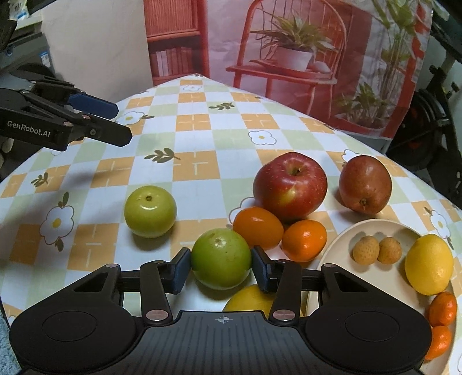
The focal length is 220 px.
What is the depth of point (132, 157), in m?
0.270
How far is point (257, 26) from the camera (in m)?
0.540
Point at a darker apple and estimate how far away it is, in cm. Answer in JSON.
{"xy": [365, 183], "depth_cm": 18.1}
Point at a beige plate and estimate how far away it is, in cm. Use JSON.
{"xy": [326, 254], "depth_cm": 15.2}
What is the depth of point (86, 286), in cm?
6.6
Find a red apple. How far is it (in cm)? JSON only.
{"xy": [290, 185], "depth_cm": 16.7}
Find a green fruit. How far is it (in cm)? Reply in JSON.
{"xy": [221, 257], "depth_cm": 12.9}
